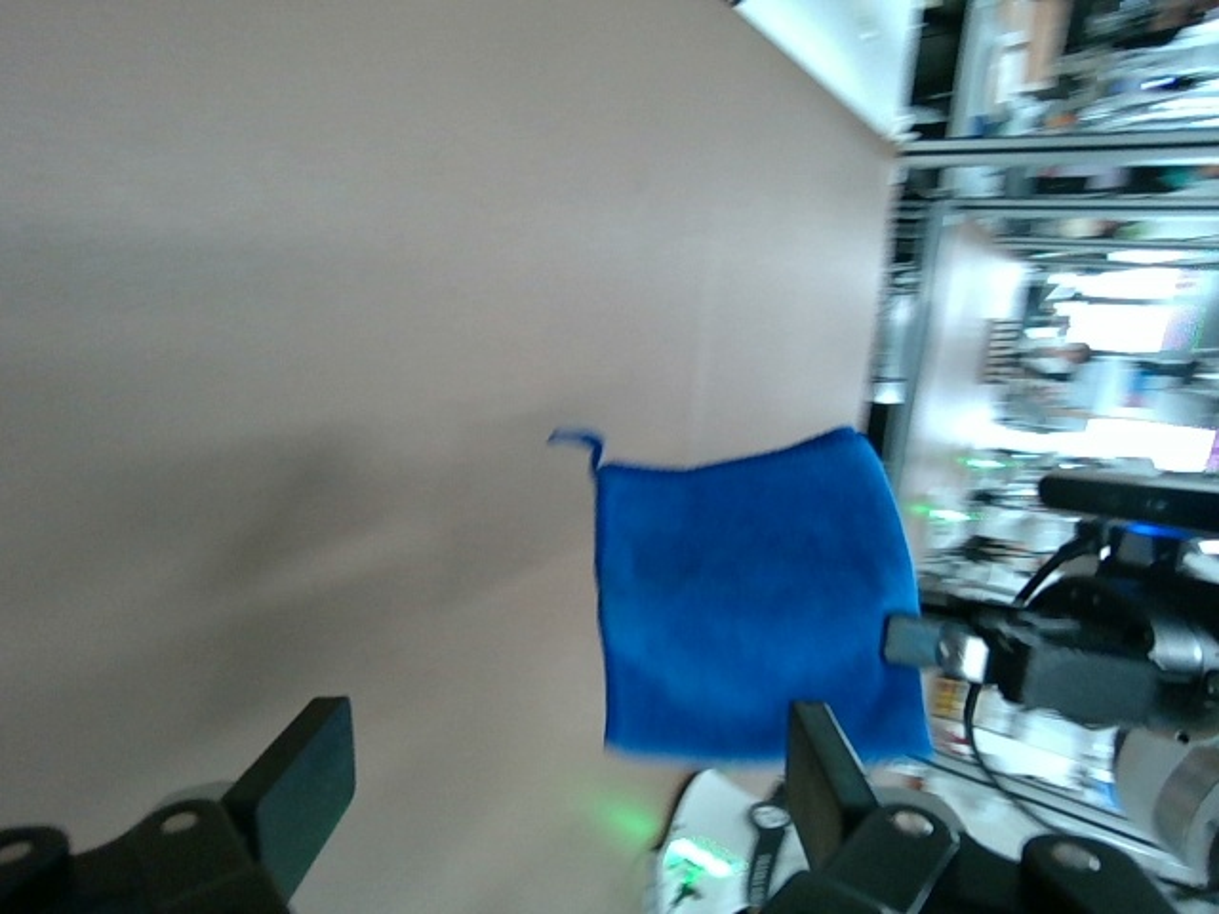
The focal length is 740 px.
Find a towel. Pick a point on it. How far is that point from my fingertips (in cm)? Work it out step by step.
Where the fingertips would meet: pixel (569, 744), depth ~ 16.4 cm
Towel: pixel (751, 600), depth ~ 34.6 cm
Forward = object depth - fingertip depth = 34.6 - 16.4 = 18.2 cm
Right of the fingertips ~ 7.4 cm
Down from the fingertips ~ 0.1 cm
Distance = sqrt(forward**2 + right**2 + down**2) = sqrt(18.2**2 + 7.4**2 + 0.1**2) = 19.6 cm
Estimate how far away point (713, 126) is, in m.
0.739
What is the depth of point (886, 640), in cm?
33.7
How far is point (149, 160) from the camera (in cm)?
31.5
